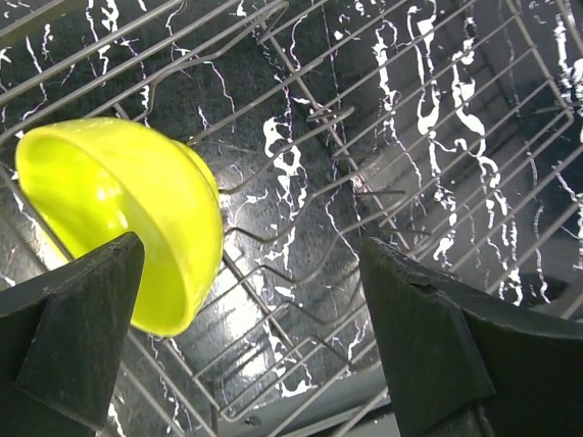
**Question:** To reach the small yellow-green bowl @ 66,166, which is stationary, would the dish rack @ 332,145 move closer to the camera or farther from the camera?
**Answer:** closer

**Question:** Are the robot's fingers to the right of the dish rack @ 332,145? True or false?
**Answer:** false

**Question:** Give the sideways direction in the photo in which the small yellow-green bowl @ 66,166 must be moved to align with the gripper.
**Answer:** right

